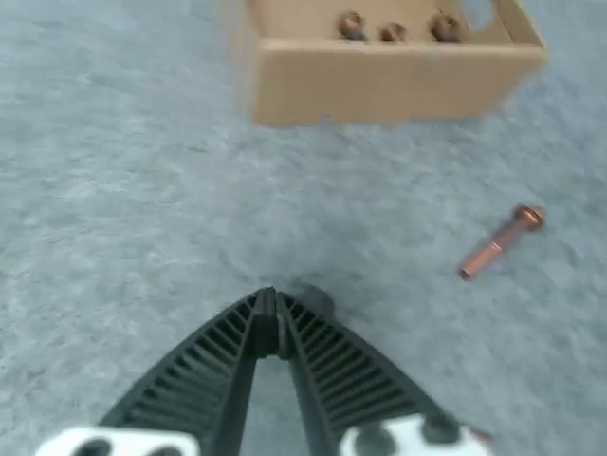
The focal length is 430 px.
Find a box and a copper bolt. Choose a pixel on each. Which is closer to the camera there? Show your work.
Box: pixel (300, 75), depth: about 25.6 cm
Copper bolt: pixel (527, 218), depth: about 28.7 cm
Compare the depths: 25.6 < 28.7
Closer: box
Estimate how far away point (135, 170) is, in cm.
25.8
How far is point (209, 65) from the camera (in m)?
0.304
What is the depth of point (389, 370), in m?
0.092
